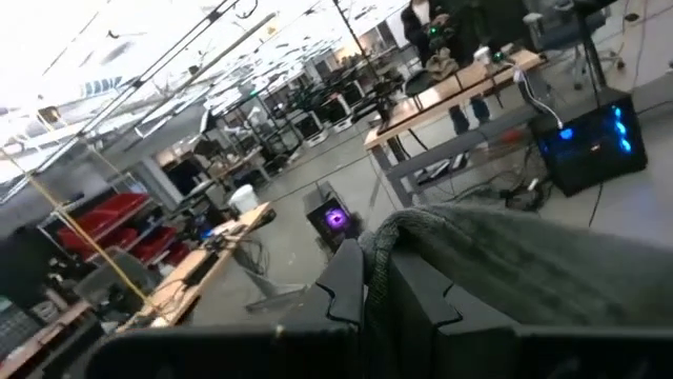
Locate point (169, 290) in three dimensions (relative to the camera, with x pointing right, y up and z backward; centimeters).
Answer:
(-111.7, -64.0, -223.2)

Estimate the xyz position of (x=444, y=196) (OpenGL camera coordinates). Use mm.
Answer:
(892, -29, -2891)

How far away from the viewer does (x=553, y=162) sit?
209.8cm

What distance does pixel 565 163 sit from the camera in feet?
6.832

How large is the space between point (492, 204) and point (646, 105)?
119.1 centimetres

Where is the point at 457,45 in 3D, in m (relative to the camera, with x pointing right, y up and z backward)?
(0.826, 1.022, -2.354)

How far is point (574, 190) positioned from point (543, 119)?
494 mm

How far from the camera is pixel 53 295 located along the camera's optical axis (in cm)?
368.0

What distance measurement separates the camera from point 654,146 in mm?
2096

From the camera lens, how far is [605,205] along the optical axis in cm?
191.7

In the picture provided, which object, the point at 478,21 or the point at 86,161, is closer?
the point at 478,21

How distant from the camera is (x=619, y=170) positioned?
2.034 meters

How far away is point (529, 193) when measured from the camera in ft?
7.534

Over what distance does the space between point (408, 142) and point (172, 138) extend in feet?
12.019

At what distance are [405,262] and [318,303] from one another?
0.030 m

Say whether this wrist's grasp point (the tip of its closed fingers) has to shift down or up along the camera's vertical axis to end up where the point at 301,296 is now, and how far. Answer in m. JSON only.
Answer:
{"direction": "down", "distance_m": 0.836}

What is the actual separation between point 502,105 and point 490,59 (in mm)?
369

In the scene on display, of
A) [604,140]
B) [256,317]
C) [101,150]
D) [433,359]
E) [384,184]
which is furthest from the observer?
[101,150]

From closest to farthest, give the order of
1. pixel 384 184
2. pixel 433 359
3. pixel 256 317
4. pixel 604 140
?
1. pixel 433 359
2. pixel 604 140
3. pixel 256 317
4. pixel 384 184

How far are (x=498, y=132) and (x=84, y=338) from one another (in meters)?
2.718

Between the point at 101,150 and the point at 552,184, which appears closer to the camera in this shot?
the point at 552,184

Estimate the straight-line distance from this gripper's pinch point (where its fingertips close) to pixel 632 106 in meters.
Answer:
2.445

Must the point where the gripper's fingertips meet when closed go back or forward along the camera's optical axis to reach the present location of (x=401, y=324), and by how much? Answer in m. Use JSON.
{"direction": "back", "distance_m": 0.029}

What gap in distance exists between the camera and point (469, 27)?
2.362 metres

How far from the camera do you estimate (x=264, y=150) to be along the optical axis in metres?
5.563

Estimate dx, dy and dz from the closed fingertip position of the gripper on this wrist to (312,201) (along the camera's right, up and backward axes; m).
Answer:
(-0.204, -0.045, -2.408)

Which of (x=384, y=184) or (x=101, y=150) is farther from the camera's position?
(x=101, y=150)
